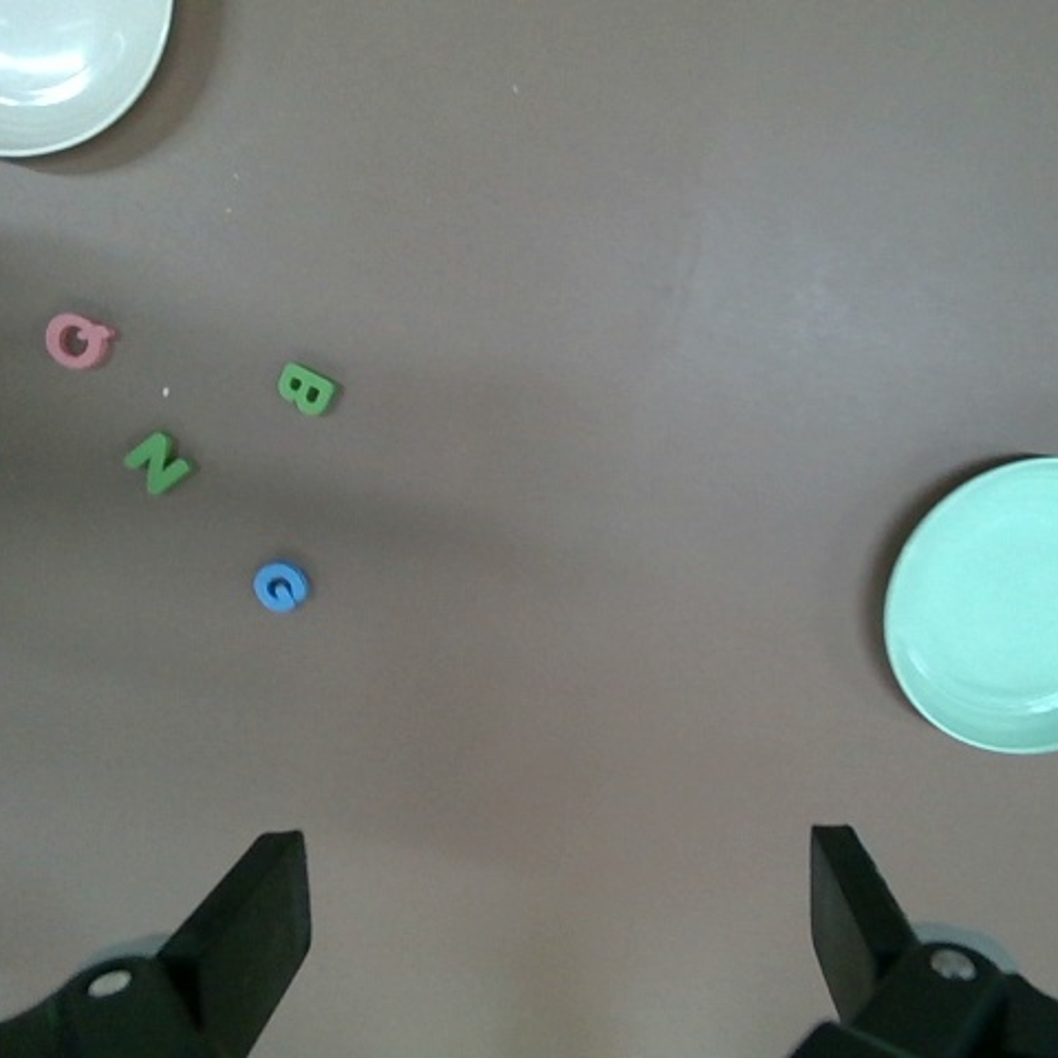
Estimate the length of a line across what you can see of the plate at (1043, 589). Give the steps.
True size ≈ 19.6 cm
Edges: (1040, 459), (1040, 752)
Size in pixels = 752 - 459 = 293 px
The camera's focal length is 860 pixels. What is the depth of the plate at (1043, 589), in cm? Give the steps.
Depth = focal length × true size / size in pixels = 860 × 19.6 / 293 = 57.5 cm
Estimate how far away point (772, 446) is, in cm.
53.9
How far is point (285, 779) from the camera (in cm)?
58.5
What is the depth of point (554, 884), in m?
0.606
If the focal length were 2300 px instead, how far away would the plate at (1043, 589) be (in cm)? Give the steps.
Depth = focal length × true size / size in pixels = 2300 × 19.6 / 293 = 153.9 cm
